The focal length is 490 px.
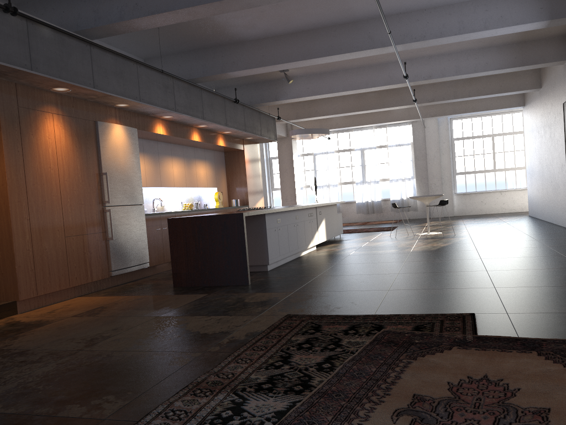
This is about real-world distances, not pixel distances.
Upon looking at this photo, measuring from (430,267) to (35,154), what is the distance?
532 centimetres

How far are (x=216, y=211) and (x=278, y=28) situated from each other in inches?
163

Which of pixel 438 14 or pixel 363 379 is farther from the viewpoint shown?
pixel 438 14

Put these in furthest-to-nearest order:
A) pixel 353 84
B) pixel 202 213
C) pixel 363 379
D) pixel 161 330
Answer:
pixel 353 84
pixel 202 213
pixel 161 330
pixel 363 379

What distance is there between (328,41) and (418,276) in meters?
4.48

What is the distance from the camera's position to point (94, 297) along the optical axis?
21.2 feet

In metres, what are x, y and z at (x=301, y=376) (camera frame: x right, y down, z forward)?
(-0.01, 0.91, 2.92)

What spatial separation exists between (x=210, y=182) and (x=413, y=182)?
9.91 meters

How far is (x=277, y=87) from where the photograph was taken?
11.7 meters

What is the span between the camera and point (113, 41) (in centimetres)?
821

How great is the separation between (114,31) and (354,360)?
218 inches

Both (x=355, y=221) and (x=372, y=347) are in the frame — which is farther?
(x=355, y=221)

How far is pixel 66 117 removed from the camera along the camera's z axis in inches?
258

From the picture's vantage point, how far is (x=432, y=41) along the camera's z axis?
26.1 ft

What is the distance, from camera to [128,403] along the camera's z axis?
9.06 feet

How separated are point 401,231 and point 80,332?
405 inches

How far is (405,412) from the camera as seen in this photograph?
7.55ft

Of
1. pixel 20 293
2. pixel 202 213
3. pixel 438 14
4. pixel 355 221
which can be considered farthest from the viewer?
pixel 355 221

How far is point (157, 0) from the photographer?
5975 millimetres

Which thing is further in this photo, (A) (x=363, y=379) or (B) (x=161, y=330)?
(B) (x=161, y=330)

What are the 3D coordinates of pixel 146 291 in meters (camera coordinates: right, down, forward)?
(-2.12, 0.92, 6.59)

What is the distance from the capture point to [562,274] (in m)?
5.51

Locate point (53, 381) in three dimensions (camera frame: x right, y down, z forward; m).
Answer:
(-1.65, 1.04, 3.24)
